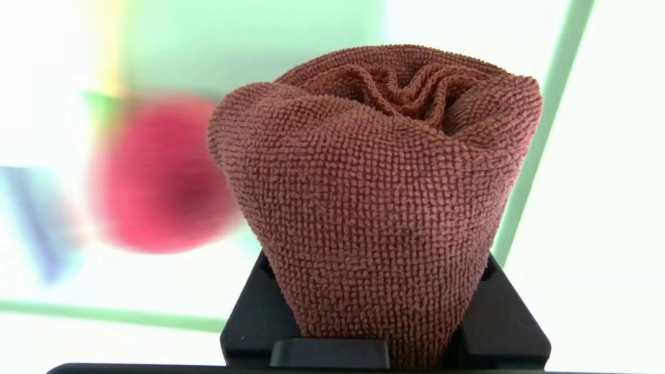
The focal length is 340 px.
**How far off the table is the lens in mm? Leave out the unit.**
180

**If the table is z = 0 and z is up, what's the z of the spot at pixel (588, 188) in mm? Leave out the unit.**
0

